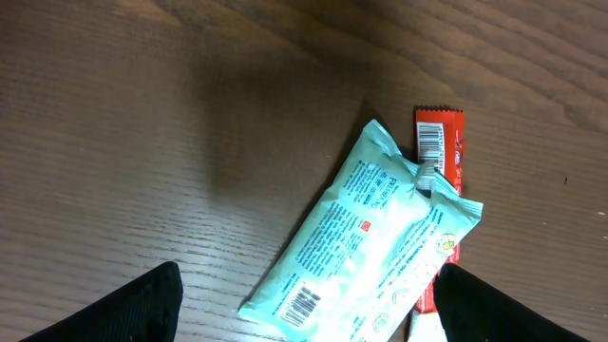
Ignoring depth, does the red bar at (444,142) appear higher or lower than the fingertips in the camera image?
Higher.

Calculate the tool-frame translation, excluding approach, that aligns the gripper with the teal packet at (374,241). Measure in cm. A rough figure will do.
4 cm to the right, 3 cm down.

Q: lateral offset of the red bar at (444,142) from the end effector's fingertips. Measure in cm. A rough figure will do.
8 cm to the right.

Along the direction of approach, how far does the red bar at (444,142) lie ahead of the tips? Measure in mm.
100 mm.

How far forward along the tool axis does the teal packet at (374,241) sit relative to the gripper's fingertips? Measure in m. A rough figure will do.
0.06 m.

